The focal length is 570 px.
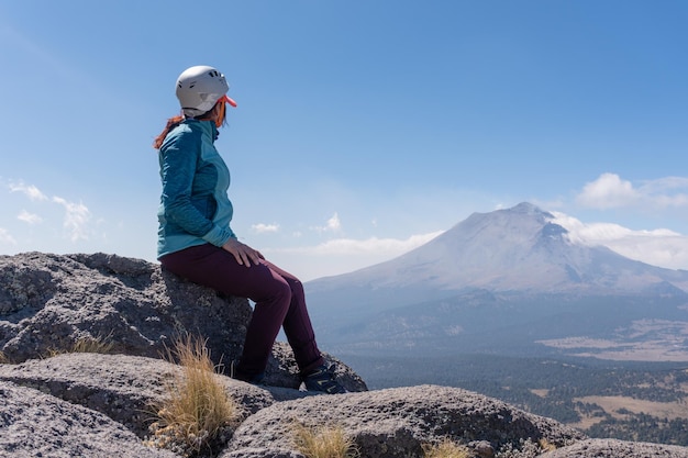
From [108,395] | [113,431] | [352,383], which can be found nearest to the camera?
[113,431]

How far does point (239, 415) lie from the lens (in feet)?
14.8

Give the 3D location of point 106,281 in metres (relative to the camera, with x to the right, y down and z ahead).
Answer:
(-2.96, 0.66, 7.07)

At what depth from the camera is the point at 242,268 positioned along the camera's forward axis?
6219mm

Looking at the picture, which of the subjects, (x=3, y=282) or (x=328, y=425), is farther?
(x=3, y=282)

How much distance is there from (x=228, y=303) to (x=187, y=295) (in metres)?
0.51

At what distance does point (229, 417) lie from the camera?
4402mm

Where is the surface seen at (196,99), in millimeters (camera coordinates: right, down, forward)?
(-1678, -1472, 6457)

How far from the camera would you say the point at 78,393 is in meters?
4.53

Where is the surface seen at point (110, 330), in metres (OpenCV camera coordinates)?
(-2.59, 1.12, 6.31)

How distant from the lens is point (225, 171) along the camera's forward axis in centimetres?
651

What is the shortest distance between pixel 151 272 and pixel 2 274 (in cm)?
170

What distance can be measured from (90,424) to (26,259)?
424 centimetres

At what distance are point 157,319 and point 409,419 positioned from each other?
11.9 feet

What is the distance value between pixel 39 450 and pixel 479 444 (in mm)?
2996

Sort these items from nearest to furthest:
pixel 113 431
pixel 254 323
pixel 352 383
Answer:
pixel 113 431, pixel 254 323, pixel 352 383

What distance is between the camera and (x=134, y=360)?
5.50 m

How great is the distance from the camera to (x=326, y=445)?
13.0ft

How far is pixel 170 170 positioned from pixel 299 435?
326 centimetres

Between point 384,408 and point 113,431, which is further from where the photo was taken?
point 384,408

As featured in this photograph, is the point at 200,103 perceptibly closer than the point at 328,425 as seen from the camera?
No

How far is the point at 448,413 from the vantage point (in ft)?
15.0

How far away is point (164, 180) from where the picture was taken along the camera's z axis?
20.1 feet
